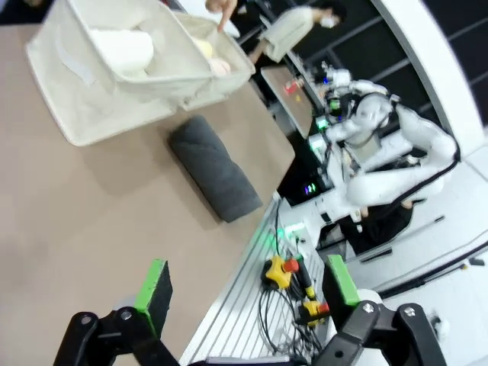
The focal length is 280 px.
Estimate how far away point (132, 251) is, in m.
0.348
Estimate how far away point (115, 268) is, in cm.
31.5
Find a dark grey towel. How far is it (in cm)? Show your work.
Position in the image: (227, 190)
Endpoints: (182, 125), (245, 214)
Apparent size = √((245 − 182)² + (214 − 125)²) = 109 px
Actual size ≈ 19.9 cm
Distance from the camera = focal length × actual size / apparent size = 280 × 19.9 / 109 = 51.1 cm
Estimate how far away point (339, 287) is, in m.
0.113
